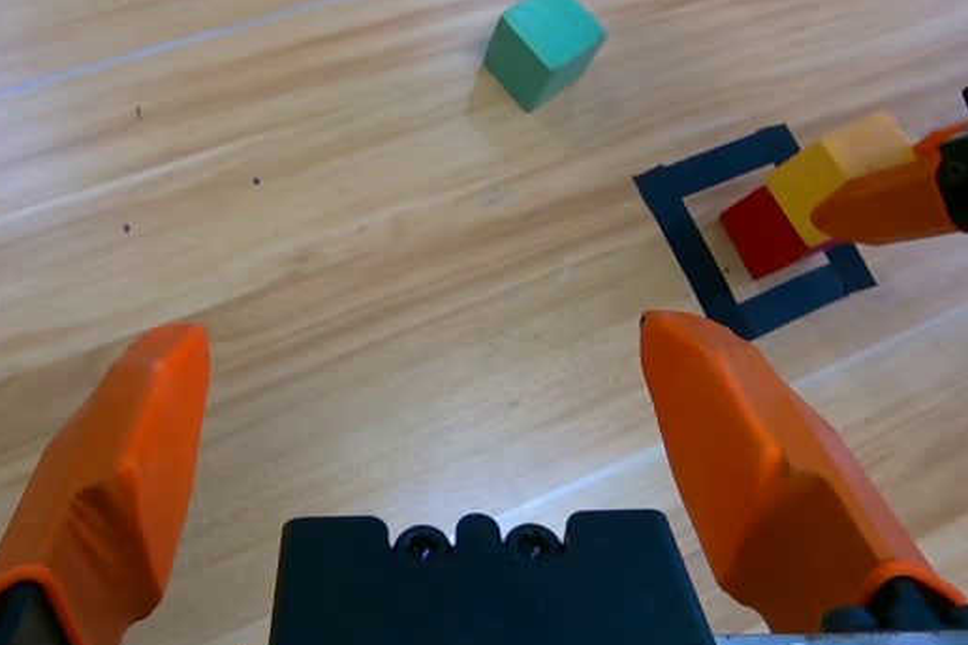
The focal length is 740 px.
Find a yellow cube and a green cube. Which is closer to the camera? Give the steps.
Yellow cube: pixel (835, 170), depth ≈ 31.5 cm
Green cube: pixel (542, 44), depth ≈ 36.4 cm
Depths: 31.5 < 36.4
Closer: yellow cube
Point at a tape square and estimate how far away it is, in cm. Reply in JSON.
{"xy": [683, 230], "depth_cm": 39.0}
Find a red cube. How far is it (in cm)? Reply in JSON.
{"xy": [758, 226], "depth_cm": 36.9}
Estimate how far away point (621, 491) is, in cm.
34.9
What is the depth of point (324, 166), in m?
0.378
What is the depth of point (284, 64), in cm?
39.1
